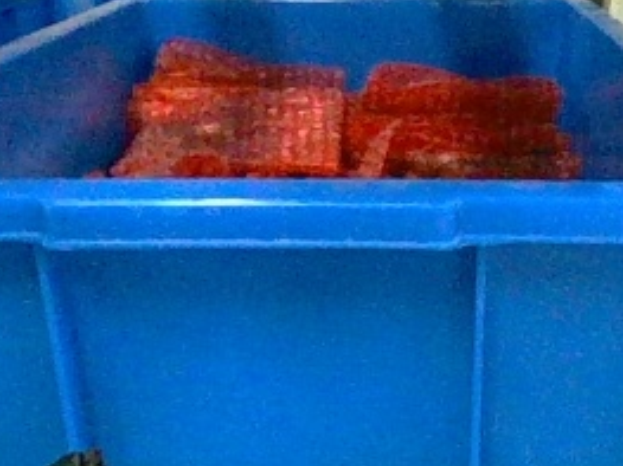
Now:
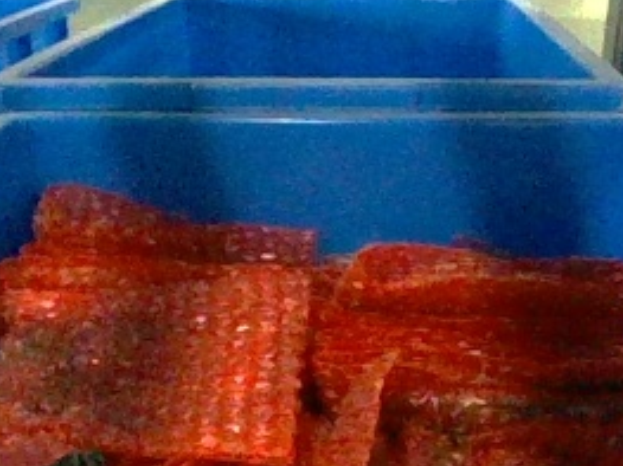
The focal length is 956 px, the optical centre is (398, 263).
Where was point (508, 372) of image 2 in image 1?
[469, 140]
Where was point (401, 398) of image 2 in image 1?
[403, 154]
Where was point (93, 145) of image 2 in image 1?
[191, 17]
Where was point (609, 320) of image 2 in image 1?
[537, 115]
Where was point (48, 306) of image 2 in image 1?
[170, 110]
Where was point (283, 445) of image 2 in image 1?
[332, 161]
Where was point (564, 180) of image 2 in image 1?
[514, 41]
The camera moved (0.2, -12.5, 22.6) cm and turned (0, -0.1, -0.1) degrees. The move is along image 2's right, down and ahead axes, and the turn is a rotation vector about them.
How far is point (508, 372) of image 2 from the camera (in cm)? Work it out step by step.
Same point in image 1: (469, 140)
Lens distortion: small
Without the rotation = (469, 140) rotated by (0, 0.1, 0.1) degrees = (471, 140)
Shift in y = 140 - 372 = -232 px
Pixels from centre = 140 - 263 = -123 px
Depth = (focal length * move down - pixels from centre * move ahead) / shift = (956 * (-12.5) - (-123) * 22.6) / (-232) = (-11950 - (-2779.8)) / (-232) = -9170.2 / (-232) = 39.5 cm
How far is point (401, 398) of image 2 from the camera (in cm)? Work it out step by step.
Same point in image 1: (403, 154)
Lens distortion: small
Without the rotation = (403, 154) rotated by (0, 0.1, 0.1) degrees = (405, 154)
Shift in y = 154 - 398 = -244 px
Pixels from centre = 154 - 263 = -109 px
Depth = (focal length * move down - pixels from centre * move ahead) / shift = (956 * (-12.5) - (-109) * 22.6) / (-244) = (-11950 - (-2463.4)) / (-244) = -9486.6 / (-244) = 38.9 cm
